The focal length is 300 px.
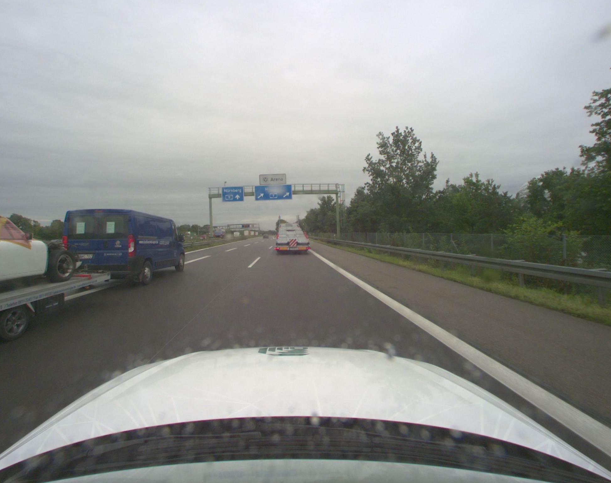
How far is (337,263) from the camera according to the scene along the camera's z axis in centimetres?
1536

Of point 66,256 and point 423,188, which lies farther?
point 423,188

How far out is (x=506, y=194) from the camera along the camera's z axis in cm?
2443

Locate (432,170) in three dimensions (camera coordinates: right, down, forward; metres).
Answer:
(11.32, -6.34, 28.46)

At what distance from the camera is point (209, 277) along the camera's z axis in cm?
1031

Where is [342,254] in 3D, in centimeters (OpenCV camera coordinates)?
(247, 85, 2177)

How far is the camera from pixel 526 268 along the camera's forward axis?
799 centimetres

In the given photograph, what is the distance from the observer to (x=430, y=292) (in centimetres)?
789

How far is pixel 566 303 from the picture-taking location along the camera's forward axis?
6350 millimetres

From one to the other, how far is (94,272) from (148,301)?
4.41ft

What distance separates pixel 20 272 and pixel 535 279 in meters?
13.1

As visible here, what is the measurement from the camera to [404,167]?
3181 centimetres

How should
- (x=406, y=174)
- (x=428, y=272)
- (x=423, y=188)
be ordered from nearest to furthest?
(x=428, y=272) < (x=423, y=188) < (x=406, y=174)

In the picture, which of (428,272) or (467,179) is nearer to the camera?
(428,272)

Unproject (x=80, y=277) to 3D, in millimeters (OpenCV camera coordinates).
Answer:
(-5183, 809, 6590)

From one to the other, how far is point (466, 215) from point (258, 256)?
18.8m

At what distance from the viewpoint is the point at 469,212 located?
3038cm

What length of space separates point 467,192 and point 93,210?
30.0 meters

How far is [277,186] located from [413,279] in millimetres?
36057

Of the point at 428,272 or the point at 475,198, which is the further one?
the point at 475,198

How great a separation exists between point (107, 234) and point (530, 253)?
12.3m

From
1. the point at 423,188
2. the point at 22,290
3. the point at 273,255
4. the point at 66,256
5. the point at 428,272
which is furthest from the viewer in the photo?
the point at 423,188

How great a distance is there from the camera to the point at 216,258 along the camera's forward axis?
18008 mm
